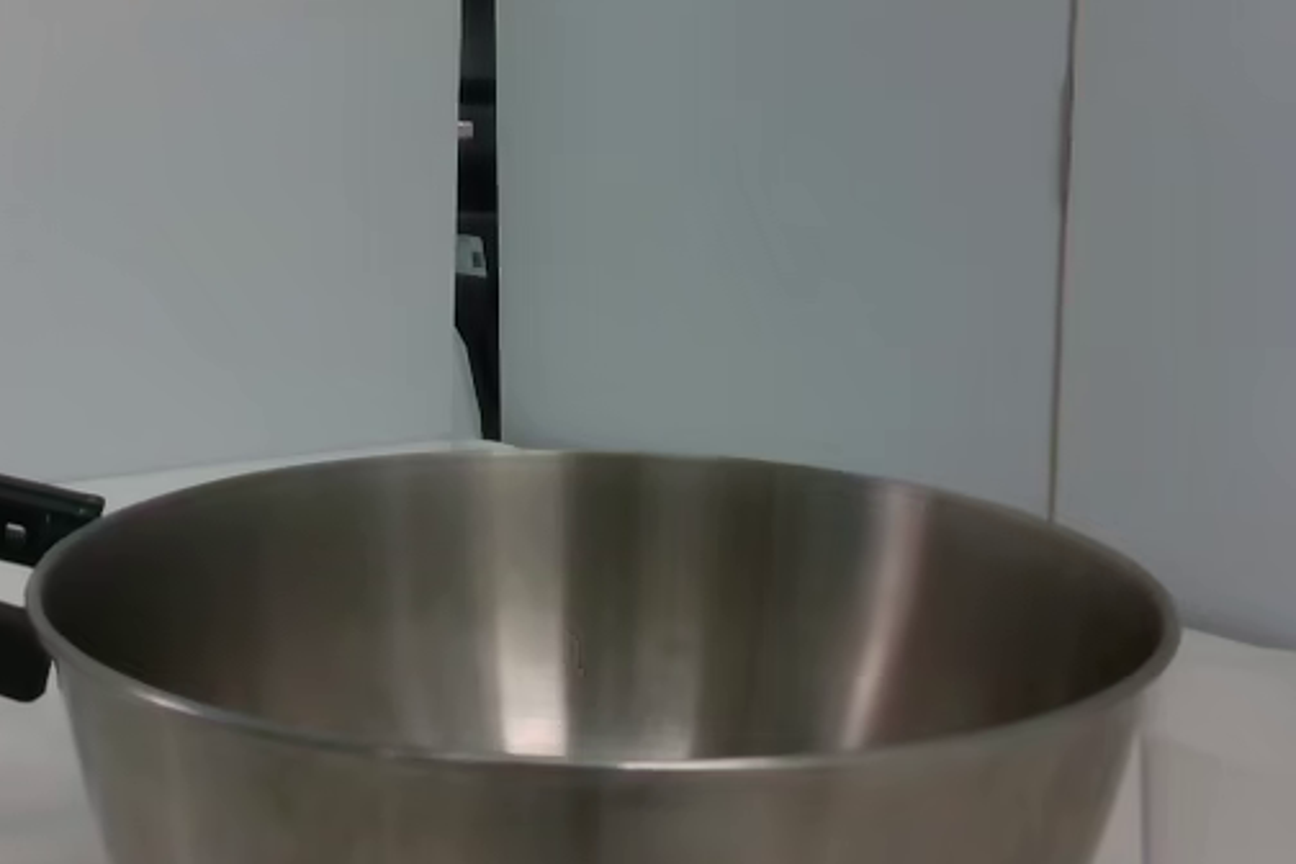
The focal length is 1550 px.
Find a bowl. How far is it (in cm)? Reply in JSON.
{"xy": [603, 698], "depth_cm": 39.8}
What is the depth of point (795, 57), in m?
0.737
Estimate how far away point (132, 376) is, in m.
0.860
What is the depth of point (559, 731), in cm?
39.6
